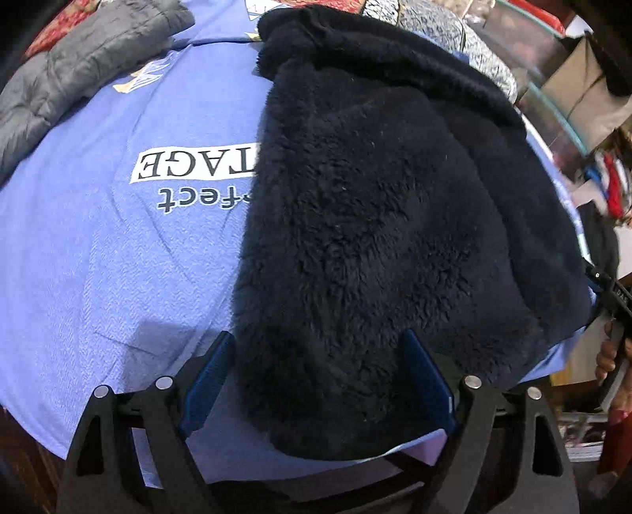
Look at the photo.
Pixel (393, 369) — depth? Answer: Approximately 114 millimetres.
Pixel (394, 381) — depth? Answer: Approximately 113 millimetres.
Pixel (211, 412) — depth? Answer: Approximately 102 millimetres.
